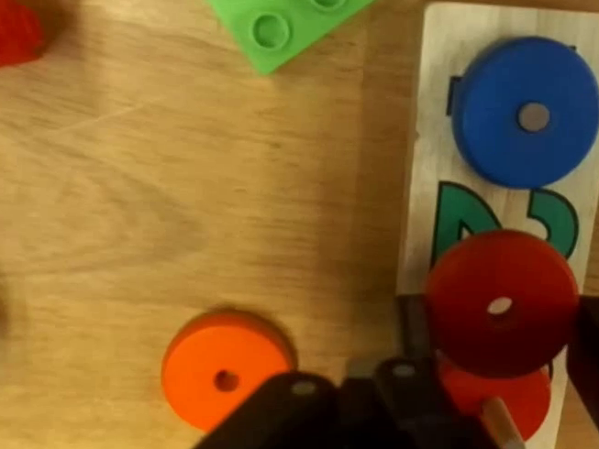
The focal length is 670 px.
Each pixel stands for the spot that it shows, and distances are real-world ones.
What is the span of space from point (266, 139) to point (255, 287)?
0.044 meters

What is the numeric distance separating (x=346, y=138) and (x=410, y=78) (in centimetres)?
2.4

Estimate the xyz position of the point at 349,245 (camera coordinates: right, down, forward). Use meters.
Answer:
(0.015, 0.006, 0.197)

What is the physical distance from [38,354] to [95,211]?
47 mm

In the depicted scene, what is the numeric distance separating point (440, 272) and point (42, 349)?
0.120 metres

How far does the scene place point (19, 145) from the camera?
0.616 feet

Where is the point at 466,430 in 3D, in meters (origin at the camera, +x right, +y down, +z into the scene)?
(0.025, 0.031, 0.097)

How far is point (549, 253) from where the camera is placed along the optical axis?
15.6cm

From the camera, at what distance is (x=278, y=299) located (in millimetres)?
201

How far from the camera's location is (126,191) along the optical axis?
192 millimetres

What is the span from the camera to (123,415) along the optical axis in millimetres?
211

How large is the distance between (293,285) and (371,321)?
0.088 feet

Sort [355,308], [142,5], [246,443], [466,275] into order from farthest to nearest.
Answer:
[355,308] > [142,5] > [466,275] > [246,443]

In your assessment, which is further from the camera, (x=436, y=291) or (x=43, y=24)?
(x=43, y=24)

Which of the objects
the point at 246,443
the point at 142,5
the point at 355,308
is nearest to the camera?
the point at 246,443

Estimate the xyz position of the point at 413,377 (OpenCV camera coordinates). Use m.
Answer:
(0.021, 0.028, 0.121)

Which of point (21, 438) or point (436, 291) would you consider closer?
point (436, 291)

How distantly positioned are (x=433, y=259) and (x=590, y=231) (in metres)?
0.047

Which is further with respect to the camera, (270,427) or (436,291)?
(436,291)

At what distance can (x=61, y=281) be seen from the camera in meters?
0.199

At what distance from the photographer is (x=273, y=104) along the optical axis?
0.607ft

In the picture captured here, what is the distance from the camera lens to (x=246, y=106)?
185 millimetres

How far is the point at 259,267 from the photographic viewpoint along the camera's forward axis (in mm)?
198
